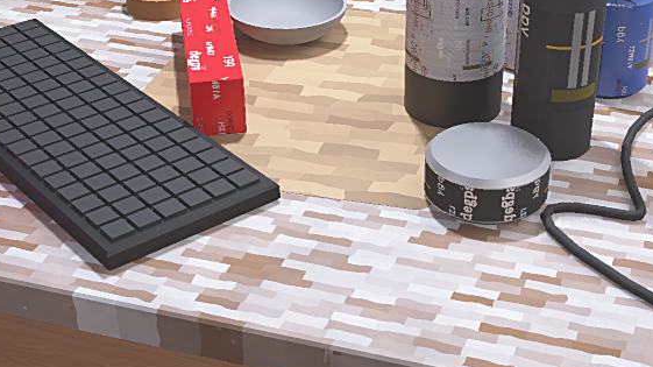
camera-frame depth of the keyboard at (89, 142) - 82.2cm
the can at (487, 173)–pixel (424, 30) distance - 14.2cm
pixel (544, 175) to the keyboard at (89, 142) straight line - 31.9cm
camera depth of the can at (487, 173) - 74.2cm
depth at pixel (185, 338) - 68.8cm
